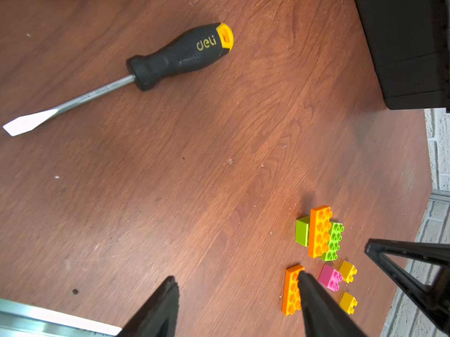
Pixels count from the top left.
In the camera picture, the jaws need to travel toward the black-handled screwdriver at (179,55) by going up.
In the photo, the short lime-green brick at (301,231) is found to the right of the gripper.
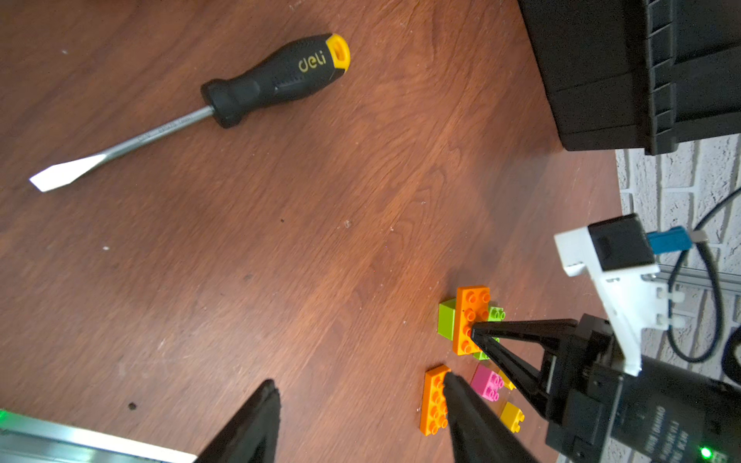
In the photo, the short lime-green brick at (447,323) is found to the right of the gripper.
